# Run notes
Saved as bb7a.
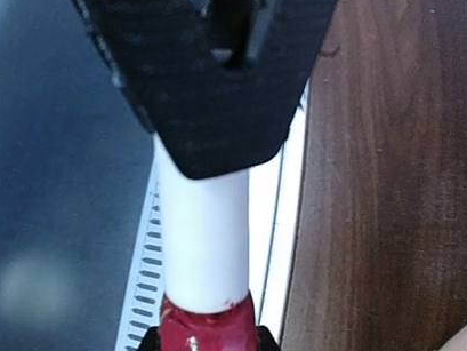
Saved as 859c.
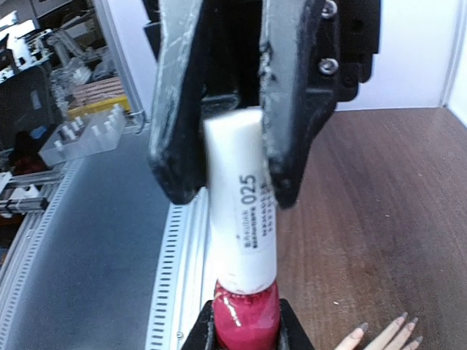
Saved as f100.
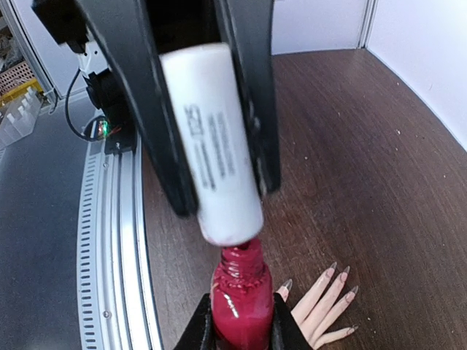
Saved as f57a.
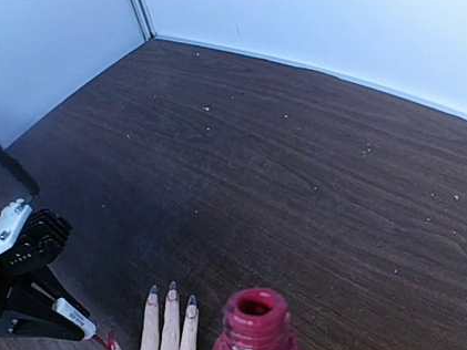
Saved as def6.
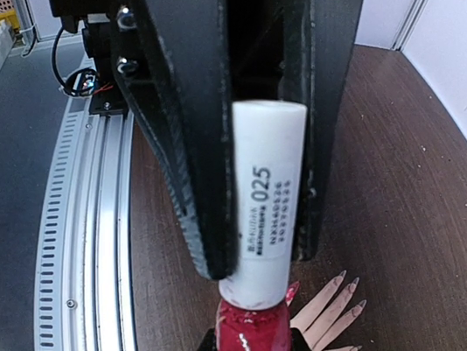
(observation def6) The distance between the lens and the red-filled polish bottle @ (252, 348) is 6.1 centimeters.
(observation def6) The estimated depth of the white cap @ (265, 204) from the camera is 5.3 centimeters.
